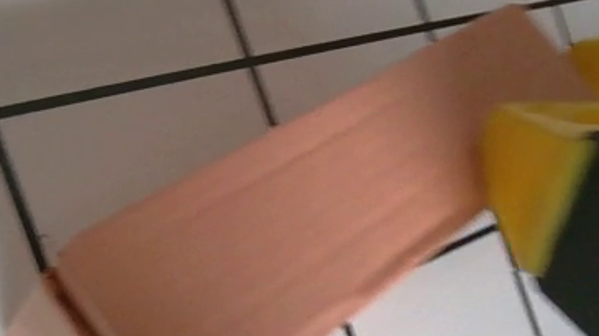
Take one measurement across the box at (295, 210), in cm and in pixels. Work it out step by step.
Actual span ≈ 4.2 cm
Opposite edges: (246, 146), (368, 304)
Span in the image = √((368 - 246)² + (304 - 146)²) = 200 px
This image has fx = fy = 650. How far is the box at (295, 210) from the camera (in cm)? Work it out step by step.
Depth = focal length × actual span / span in the image = 650 × 4.2 / 200 = 13.7 cm
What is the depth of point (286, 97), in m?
0.262
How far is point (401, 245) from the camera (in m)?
0.143
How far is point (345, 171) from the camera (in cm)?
14.1
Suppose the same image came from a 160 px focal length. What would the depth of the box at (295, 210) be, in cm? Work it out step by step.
Depth = focal length × actual span / span in the image = 160 × 4.2 / 200 = 3.4 cm
